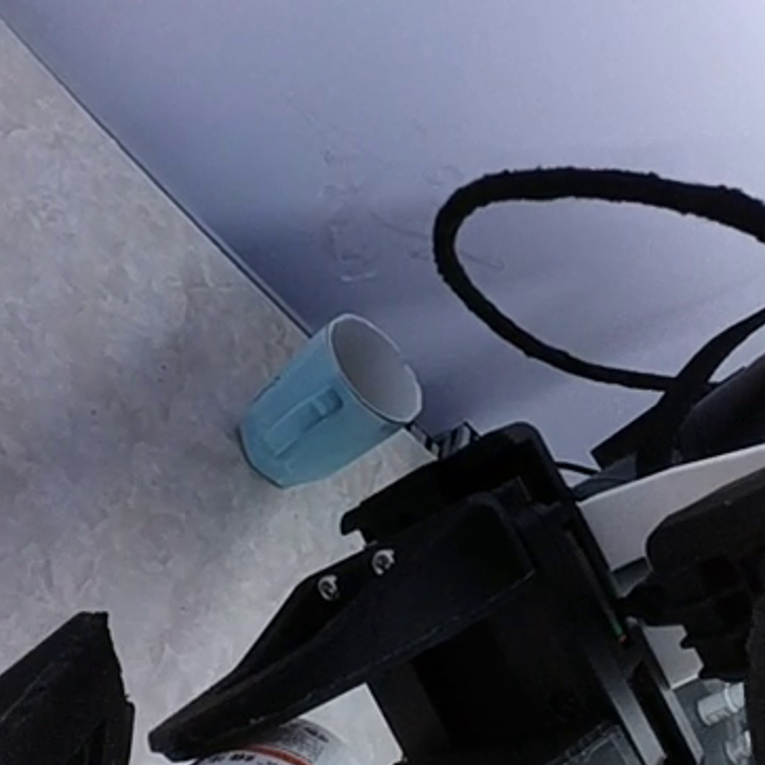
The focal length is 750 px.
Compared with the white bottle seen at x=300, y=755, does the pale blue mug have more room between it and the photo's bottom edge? yes
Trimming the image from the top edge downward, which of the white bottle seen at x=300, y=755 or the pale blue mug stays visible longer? the white bottle
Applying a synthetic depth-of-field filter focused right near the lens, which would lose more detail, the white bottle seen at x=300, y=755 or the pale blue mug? the pale blue mug
